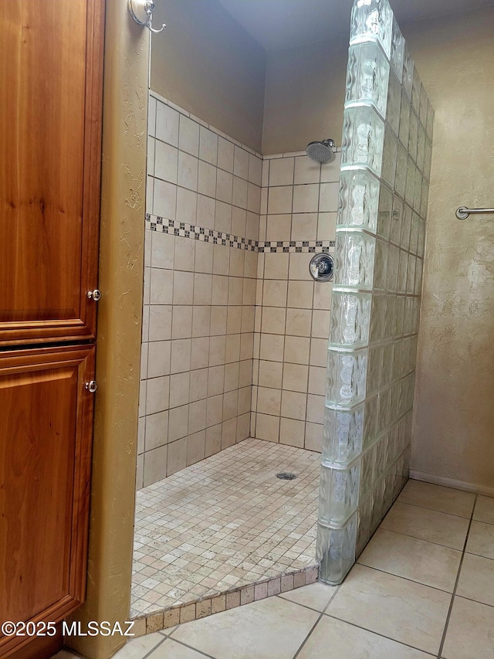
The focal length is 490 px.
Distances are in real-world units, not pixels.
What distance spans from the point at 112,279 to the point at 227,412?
1844mm

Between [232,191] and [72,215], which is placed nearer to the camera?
[72,215]

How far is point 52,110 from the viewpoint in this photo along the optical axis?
1.09m

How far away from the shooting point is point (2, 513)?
42.3 inches

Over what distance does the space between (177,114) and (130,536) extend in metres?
1.91

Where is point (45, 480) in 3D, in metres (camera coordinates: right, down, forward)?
(-0.49, 0.36, 1.17)

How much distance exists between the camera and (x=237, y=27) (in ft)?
9.23

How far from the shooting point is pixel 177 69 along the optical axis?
7.80ft

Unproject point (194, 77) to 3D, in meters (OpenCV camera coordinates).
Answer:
(-0.27, -1.30, 2.51)

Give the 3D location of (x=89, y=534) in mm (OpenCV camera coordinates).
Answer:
(-431, 558, 1324)

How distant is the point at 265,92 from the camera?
10.3 feet

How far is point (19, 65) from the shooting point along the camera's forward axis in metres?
1.01

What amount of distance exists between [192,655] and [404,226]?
72.4 inches

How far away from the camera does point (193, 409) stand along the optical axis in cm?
267

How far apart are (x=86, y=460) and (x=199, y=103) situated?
200cm

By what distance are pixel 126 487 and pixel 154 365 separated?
1.05 meters

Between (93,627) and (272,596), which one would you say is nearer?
(93,627)

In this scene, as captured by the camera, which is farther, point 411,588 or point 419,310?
point 419,310

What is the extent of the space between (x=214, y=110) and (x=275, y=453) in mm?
2016

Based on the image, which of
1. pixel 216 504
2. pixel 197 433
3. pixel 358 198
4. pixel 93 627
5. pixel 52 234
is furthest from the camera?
pixel 197 433

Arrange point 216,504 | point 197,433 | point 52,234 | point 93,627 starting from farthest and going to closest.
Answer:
point 197,433, point 216,504, point 93,627, point 52,234

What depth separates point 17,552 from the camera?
44.1 inches

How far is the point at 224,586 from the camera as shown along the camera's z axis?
1607 millimetres
